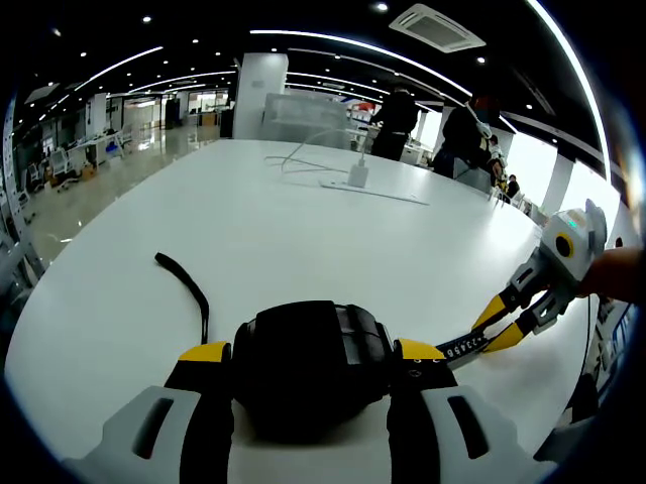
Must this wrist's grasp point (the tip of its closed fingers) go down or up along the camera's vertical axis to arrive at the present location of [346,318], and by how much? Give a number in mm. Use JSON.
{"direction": "up", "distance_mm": 27}

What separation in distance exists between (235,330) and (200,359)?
3.30 inches

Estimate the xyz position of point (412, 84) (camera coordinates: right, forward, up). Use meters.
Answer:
(2.617, 4.279, 4.460)

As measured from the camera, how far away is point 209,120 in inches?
173.39

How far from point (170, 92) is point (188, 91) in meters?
0.566

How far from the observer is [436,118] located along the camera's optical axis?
15.366 feet

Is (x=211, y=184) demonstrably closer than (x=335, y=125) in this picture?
Yes

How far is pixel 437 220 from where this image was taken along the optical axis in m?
0.436

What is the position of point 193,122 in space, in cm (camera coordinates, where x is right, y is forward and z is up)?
(-328.9, 423.5, 319.7)

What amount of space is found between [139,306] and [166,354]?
0.064m

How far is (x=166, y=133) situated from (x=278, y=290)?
5.891 meters

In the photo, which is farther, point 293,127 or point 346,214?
point 293,127

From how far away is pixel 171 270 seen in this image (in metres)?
0.188

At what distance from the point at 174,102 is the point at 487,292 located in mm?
6507

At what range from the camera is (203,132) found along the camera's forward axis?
165.29 inches

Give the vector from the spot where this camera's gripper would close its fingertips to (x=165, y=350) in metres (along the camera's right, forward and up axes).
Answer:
(-0.126, 0.007, -0.027)

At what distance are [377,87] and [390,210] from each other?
6.844m

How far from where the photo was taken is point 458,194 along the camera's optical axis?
762 mm

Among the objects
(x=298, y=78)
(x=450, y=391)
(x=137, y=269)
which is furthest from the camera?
(x=298, y=78)

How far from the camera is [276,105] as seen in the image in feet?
3.094

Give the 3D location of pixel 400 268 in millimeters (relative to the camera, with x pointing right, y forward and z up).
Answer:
(107, 264, -32)

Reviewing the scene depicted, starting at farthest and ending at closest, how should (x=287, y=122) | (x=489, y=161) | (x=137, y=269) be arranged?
(x=489, y=161) → (x=287, y=122) → (x=137, y=269)

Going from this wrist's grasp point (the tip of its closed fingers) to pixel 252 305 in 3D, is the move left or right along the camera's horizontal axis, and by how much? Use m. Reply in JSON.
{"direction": "left", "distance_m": 0.063}

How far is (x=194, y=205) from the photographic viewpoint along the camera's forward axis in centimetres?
31.4

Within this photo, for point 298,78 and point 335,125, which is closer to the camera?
point 335,125

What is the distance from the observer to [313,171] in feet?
1.816

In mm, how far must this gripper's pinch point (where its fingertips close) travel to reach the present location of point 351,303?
94
